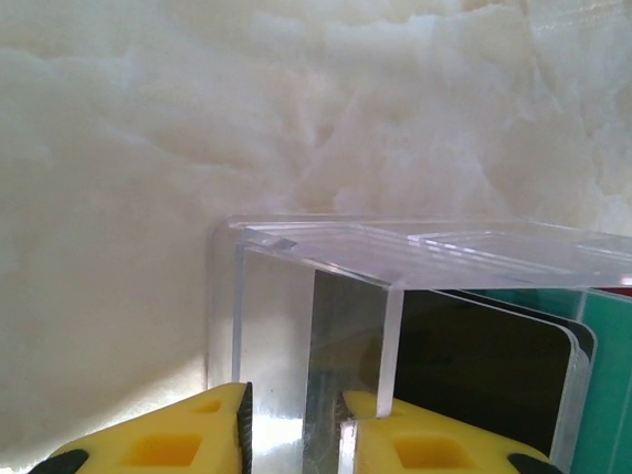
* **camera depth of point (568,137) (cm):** 17.4
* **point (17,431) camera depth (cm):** 8.2
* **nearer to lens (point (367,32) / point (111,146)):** point (111,146)
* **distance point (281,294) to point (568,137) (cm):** 13.7
